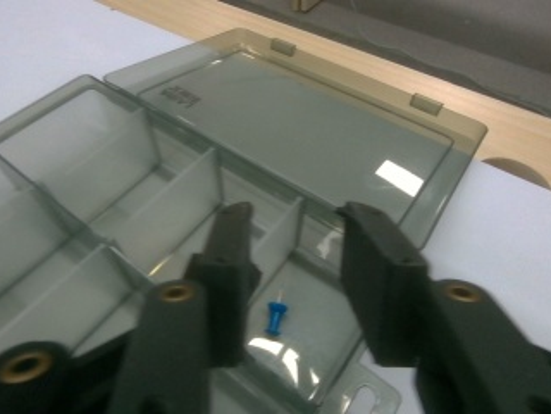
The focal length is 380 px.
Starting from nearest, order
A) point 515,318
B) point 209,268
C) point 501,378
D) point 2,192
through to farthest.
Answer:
point 501,378
point 209,268
point 515,318
point 2,192

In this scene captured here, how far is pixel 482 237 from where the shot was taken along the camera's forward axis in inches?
7.79

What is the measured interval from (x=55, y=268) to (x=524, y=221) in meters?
0.244

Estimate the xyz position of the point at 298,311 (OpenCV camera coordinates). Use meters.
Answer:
(0.010, 0.047, 0.170)

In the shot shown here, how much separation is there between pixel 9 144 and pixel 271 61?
18.3 cm

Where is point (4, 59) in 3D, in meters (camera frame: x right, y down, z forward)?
(-0.211, -0.115, 0.283)

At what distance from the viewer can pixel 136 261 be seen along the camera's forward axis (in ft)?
0.541

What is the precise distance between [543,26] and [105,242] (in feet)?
6.848

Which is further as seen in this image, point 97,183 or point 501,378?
point 97,183

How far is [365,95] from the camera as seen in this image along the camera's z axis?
0.262 m

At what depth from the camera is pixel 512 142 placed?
26.9 centimetres

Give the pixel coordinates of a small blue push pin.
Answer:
(276, 314)

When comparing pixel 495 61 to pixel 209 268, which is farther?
pixel 495 61

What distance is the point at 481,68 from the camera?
57.04 inches

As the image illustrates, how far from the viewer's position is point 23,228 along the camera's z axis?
164mm

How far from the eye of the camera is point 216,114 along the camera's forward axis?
24.8 centimetres

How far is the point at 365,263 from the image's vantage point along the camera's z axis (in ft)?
0.277

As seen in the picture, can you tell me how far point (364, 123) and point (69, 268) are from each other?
0.628 ft
